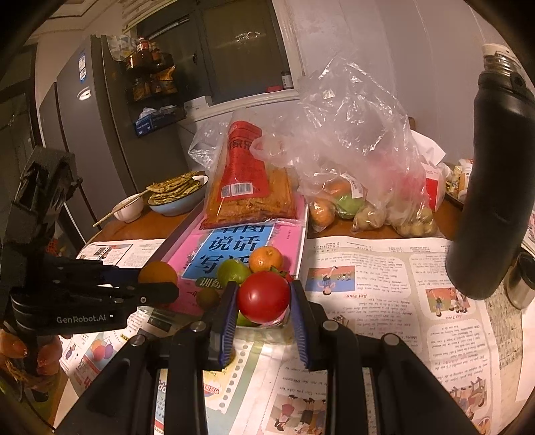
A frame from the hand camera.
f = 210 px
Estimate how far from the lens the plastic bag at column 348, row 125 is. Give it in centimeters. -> The plastic bag at column 348, row 125 sits about 24.3 centimeters away.
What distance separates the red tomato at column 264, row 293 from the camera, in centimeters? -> Estimated at 10.6 centimeters.
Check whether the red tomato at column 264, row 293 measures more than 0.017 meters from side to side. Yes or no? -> yes
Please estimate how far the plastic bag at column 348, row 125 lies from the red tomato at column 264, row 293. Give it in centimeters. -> They're about 25.6 centimeters apart.
